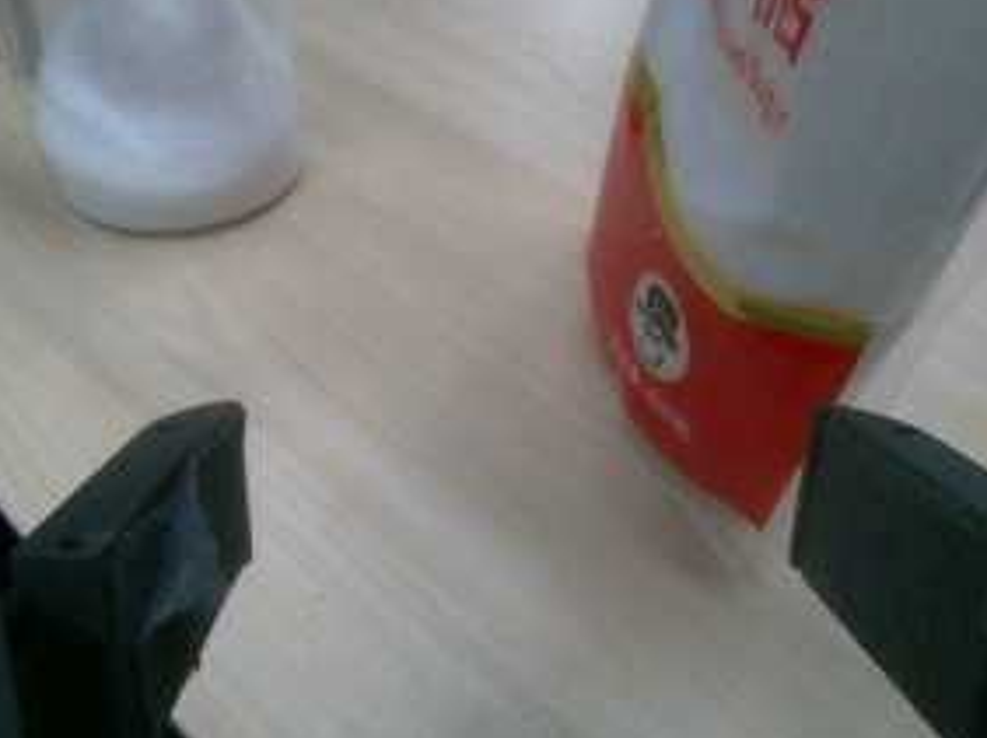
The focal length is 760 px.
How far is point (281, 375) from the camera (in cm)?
19.2
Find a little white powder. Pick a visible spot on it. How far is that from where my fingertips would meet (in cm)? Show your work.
Where the fingertips would meet: at (510, 436), depth: about 11.2 cm
Little white powder: at (166, 89), depth: about 19.7 cm
Forward = object depth - fingertip depth = 19.7 - 11.2 = 8.5 cm
Right of the fingertips: about -8.3 cm
Down from the fingertips: about -8.5 cm
Distance = sqrt(forward^2 + right^2 + down^2) = sqrt(8.5^2 + (-8.3)^2 + (-8.5)^2) = 14.6 cm
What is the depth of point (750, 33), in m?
0.12
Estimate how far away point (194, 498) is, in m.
0.08
